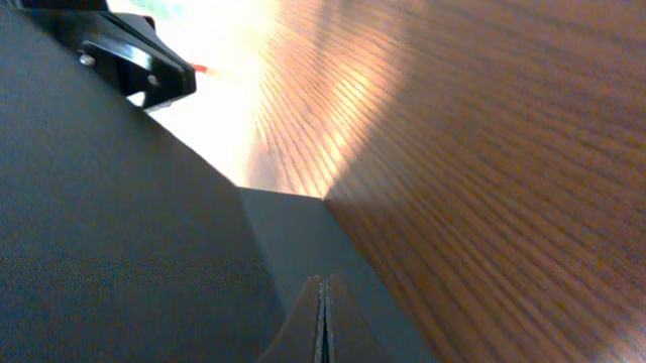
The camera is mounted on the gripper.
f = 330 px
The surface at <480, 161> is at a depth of 17.5 centimetres.
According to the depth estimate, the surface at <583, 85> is 13.9 centimetres from the camera.
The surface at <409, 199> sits 21.3 centimetres from the camera.
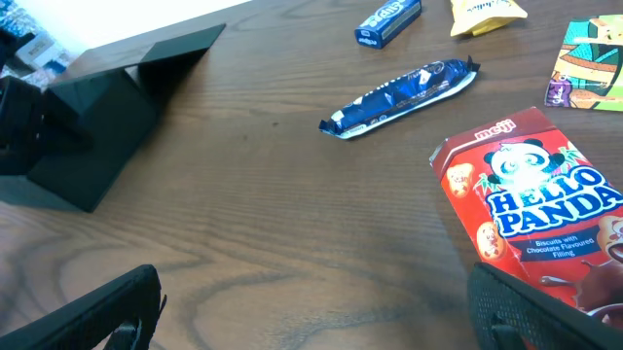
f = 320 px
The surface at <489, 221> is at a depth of 17.2 centimetres.
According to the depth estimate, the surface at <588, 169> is 16.5 centimetres from the camera.
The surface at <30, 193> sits 38.8 centimetres from the camera.
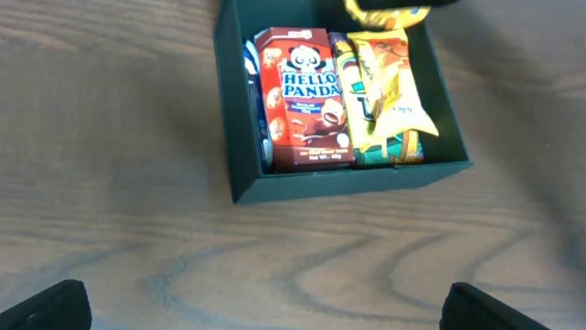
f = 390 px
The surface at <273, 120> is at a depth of 34.8 centimetres.
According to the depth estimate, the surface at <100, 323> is 28.2 centimetres from the camera.
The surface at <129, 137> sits 33.5 centimetres from the camera.
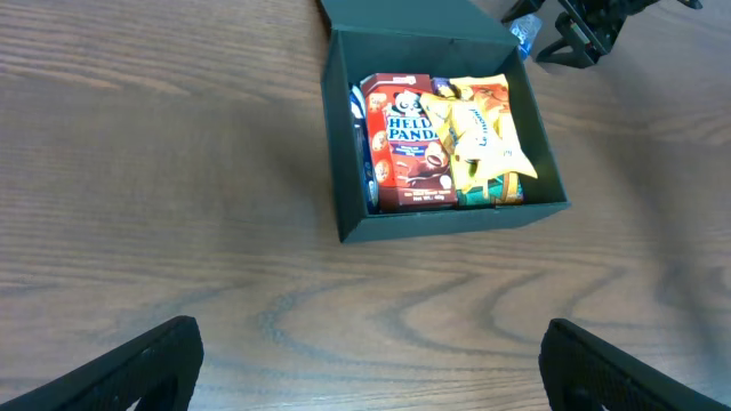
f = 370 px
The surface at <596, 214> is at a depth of 44.5 centimetres.
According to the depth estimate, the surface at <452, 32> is 37.1 centimetres from the camera.
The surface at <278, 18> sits 41.7 centimetres from the camera.
